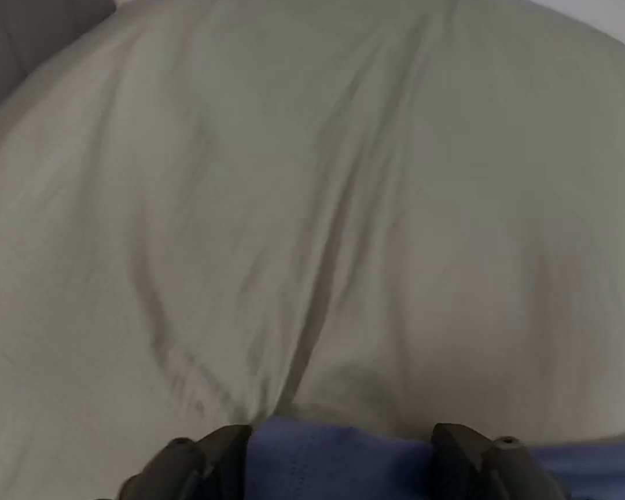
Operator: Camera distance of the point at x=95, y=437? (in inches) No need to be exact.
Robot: 4
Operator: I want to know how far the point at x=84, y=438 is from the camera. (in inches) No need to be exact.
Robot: 4
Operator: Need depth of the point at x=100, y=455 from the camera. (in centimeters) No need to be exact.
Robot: 11
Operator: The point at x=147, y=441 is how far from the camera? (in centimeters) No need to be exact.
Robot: 12
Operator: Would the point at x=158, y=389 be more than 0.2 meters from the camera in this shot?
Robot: No
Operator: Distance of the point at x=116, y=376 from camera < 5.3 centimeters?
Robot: No
